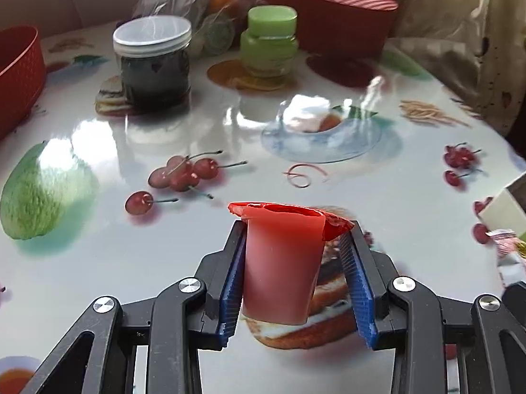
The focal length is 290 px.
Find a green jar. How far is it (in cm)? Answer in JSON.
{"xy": [267, 43], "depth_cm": 26.9}
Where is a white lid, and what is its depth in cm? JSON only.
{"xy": [148, 36], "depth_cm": 20.4}
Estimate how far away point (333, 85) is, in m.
0.303
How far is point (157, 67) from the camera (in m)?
0.217
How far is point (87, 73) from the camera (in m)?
0.252
